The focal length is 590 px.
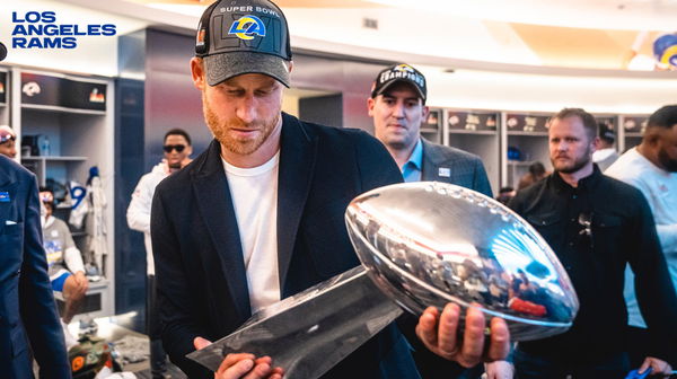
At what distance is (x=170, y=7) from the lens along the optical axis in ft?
16.4

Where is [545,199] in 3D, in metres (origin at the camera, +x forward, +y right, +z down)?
(2.33, 0.82, 0.04)

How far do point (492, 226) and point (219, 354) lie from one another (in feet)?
1.36

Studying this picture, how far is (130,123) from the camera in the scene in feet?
17.5

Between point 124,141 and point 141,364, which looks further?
point 124,141

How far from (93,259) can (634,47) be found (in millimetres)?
7471

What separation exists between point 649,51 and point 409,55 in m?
4.00

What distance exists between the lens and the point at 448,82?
7.81 m

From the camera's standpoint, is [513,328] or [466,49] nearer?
[513,328]

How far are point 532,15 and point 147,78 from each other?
5040mm

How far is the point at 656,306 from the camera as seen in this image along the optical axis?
2.03 metres

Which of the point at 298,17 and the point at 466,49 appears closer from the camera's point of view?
the point at 298,17

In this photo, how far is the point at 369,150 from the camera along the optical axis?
1.03 metres

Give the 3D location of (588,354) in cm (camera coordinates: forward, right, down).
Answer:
(209, 89, 59)

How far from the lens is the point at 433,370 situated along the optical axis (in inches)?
70.5

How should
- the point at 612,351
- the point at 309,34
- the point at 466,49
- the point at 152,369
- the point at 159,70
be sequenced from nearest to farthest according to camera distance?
the point at 612,351 < the point at 152,369 < the point at 159,70 < the point at 309,34 < the point at 466,49

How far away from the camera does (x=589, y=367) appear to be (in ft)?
6.85

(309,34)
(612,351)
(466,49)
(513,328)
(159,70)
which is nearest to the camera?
(513,328)

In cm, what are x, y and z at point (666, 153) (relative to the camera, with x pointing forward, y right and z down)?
(244, 136, -15)

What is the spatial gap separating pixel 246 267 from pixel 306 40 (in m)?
5.03

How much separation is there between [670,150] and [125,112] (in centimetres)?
449

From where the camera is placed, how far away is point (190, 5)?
5.08m

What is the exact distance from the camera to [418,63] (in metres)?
6.66
